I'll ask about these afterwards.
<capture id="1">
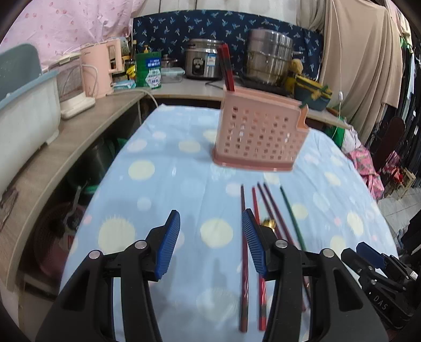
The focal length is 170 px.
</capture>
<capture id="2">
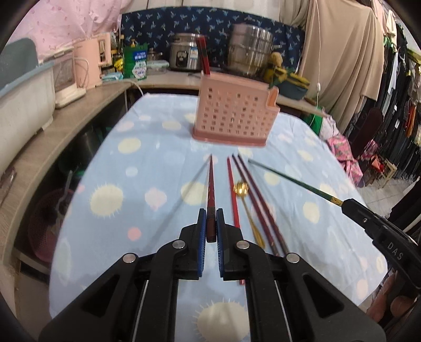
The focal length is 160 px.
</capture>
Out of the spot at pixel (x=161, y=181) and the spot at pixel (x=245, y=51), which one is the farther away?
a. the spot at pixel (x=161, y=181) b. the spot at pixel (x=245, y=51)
b. the spot at pixel (x=245, y=51)

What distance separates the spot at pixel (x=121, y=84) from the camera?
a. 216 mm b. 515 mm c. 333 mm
b. 515 mm

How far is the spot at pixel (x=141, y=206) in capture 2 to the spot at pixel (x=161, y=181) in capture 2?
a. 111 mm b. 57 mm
b. 57 mm

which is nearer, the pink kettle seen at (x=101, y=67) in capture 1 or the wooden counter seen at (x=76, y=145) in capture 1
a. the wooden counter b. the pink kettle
a. the wooden counter

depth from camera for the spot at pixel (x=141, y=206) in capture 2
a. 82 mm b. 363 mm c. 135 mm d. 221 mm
d. 221 mm

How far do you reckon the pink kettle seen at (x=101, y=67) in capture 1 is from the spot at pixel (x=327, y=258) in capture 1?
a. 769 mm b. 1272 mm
a. 769 mm

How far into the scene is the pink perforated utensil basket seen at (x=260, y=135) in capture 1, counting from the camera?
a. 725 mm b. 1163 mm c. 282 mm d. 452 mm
c. 282 mm

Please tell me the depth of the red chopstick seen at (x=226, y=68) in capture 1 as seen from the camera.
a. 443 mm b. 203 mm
b. 203 mm

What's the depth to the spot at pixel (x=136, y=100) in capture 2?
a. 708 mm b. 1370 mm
a. 708 mm

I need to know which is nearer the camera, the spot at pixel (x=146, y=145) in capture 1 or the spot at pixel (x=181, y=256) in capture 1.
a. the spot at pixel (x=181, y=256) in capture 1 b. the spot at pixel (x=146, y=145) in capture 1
a. the spot at pixel (x=181, y=256) in capture 1

